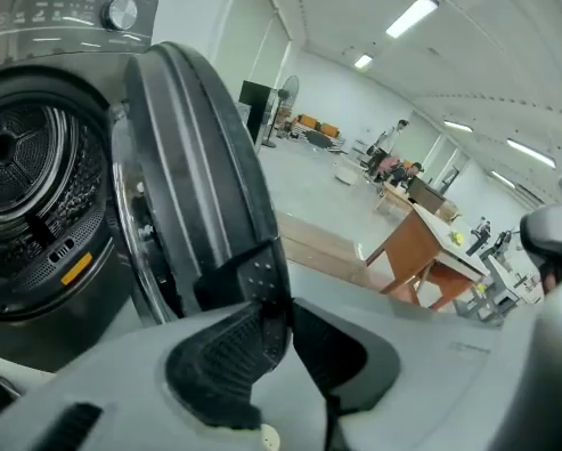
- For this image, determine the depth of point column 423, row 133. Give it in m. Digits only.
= 4.32
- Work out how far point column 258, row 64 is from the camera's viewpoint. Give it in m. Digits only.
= 2.50
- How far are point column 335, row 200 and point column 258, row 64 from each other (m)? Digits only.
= 2.95
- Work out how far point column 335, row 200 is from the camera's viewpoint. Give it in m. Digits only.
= 2.44
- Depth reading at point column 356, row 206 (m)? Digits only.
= 2.57
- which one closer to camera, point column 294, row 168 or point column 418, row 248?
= point column 418, row 248
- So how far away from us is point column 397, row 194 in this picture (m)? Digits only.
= 2.41
